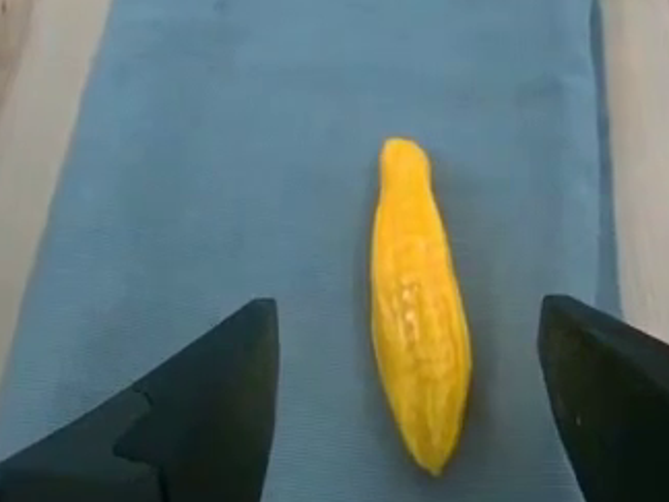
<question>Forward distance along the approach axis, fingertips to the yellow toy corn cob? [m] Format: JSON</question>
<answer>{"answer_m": 0.009}</answer>
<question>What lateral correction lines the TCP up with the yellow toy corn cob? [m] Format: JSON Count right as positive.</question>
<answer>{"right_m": 0.003}</answer>
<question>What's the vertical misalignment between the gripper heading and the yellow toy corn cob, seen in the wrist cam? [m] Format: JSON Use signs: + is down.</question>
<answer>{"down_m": 0.008}</answer>
